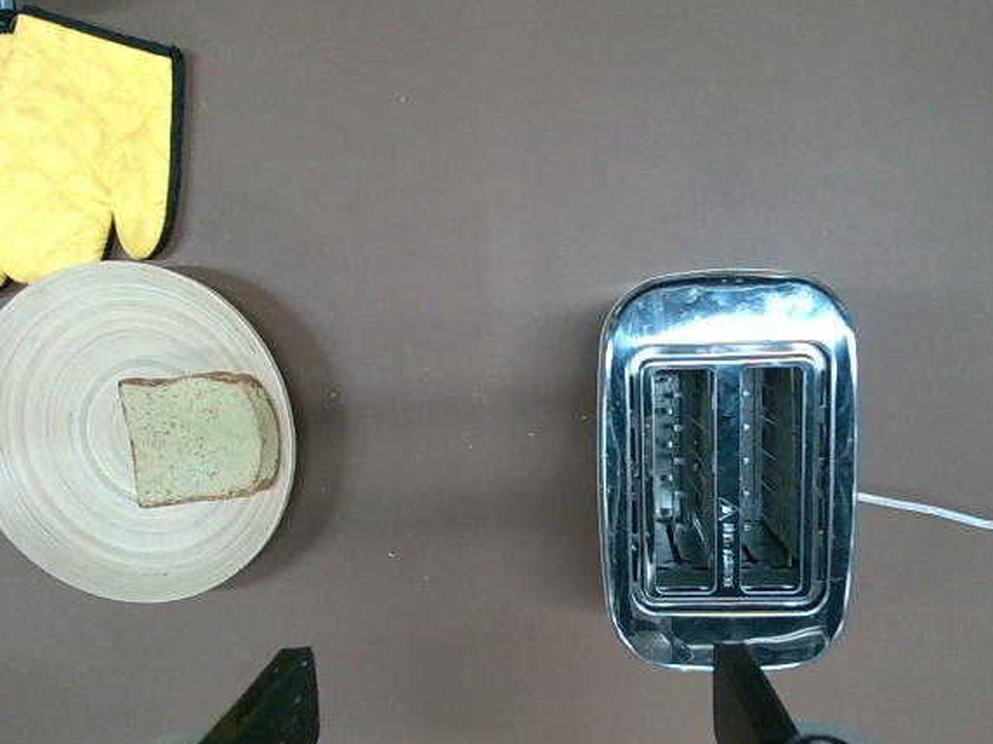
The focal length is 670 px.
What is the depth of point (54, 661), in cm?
66.0
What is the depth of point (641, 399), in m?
0.403
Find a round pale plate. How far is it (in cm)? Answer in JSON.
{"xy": [101, 323], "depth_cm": 58.5}
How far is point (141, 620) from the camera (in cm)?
64.9
